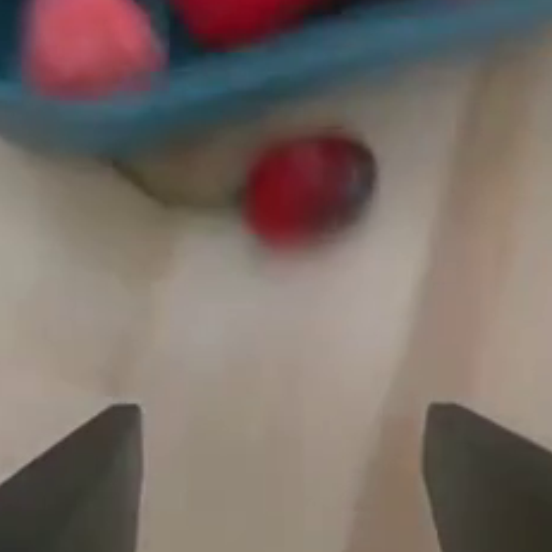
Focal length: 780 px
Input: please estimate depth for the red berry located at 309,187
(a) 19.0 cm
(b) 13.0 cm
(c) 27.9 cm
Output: (b)
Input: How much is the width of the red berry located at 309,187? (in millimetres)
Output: 22 mm
